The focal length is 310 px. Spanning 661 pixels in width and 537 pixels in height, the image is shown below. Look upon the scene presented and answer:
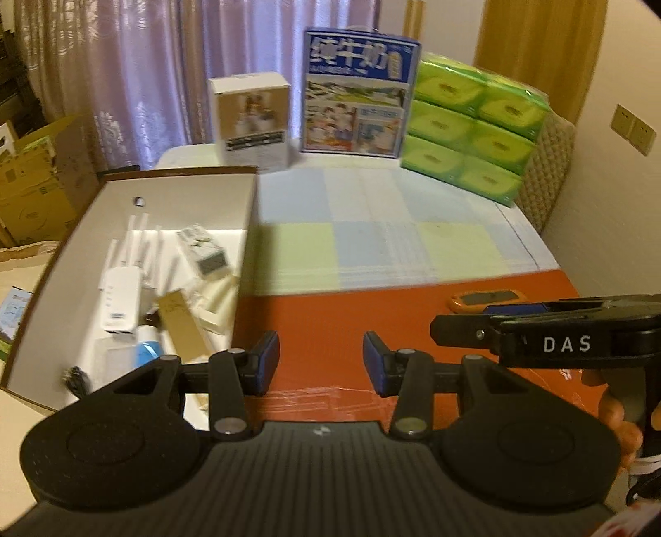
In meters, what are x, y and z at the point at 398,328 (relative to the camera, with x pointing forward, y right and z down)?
(0.378, 0.097, 0.084)

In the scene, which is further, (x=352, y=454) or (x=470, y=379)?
(x=470, y=379)

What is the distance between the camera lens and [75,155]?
809 mm

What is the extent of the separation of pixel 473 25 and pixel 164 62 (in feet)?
4.32

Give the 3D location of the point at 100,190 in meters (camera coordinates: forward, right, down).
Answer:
(0.358, -0.327, -0.105)

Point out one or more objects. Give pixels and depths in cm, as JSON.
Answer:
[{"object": "white product box", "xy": [254, 120], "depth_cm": 49.9}, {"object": "blue-and-white bottle", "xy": [147, 351], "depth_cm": 29.9}, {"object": "blue milk carton case", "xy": [357, 93], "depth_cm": 55.7}, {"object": "white router", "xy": [118, 289], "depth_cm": 32.5}, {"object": "checked cloth", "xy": [384, 231], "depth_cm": 50.0}, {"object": "tan card", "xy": [180, 326], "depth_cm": 28.8}]

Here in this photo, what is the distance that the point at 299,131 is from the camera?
625mm

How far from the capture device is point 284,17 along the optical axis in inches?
41.01

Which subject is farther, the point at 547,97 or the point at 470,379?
the point at 547,97

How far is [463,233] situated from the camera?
1.682 feet

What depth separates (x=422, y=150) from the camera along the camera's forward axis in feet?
1.94

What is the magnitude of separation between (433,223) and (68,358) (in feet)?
1.98

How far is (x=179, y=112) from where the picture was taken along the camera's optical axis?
4.305ft

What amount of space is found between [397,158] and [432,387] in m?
0.67

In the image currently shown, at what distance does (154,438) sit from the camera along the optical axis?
0.166 ft

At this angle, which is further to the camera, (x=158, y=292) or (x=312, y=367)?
(x=158, y=292)

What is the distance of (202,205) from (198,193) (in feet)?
0.07

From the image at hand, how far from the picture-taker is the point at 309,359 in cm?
34.4
